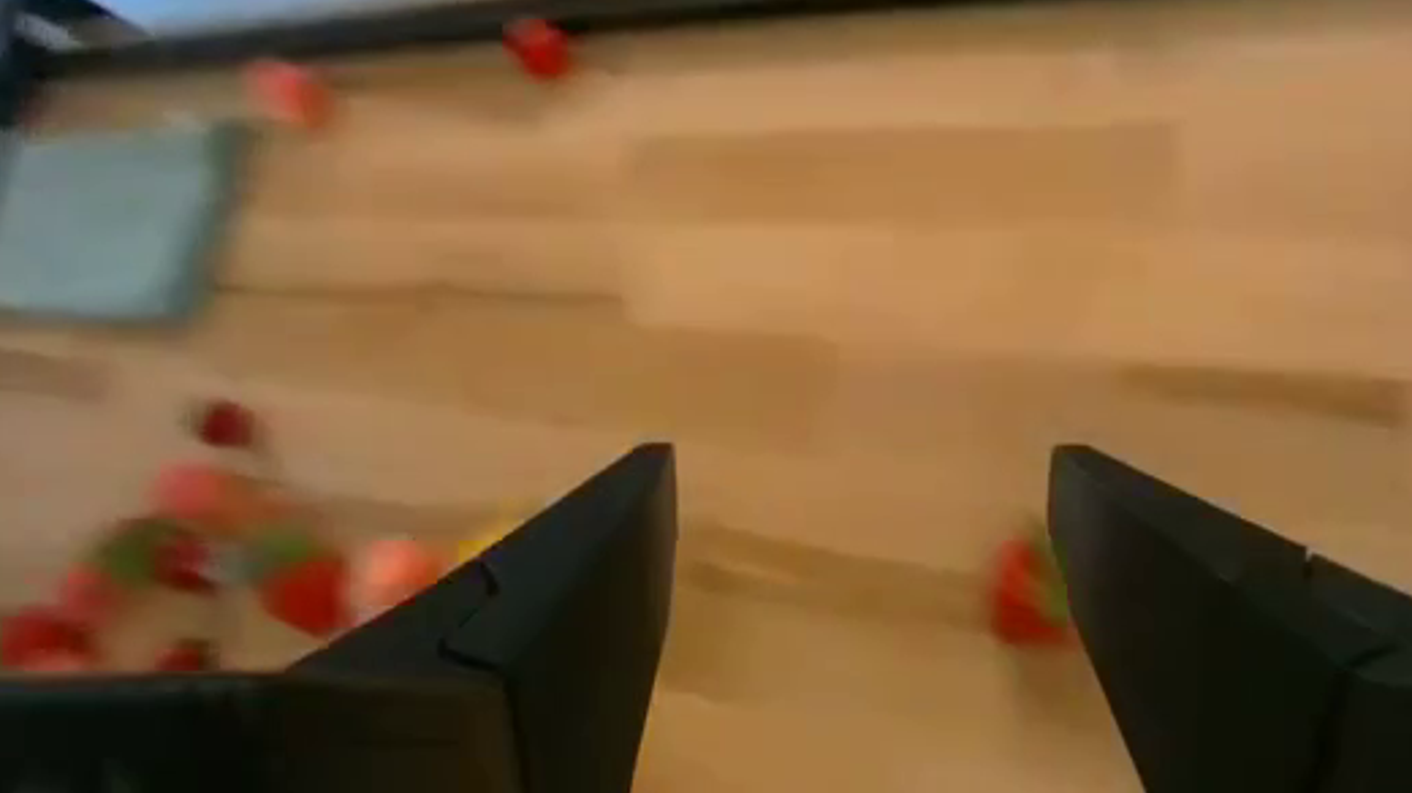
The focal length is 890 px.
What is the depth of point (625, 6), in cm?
40.5
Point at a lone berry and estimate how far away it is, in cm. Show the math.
Position in the image: (1027, 593)
Opposite edges: (1015, 539), (1033, 644)
Span in the image = sqrt((1033 - 1015)^2 + (644 - 539)^2) = 107 px
True span ≈ 3.2 cm
Distance from the camera = focal length * true span / span in the image = 890 * 3.2 / 107 = 26.6 cm
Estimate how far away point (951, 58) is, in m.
0.348
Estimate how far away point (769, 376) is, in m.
0.335
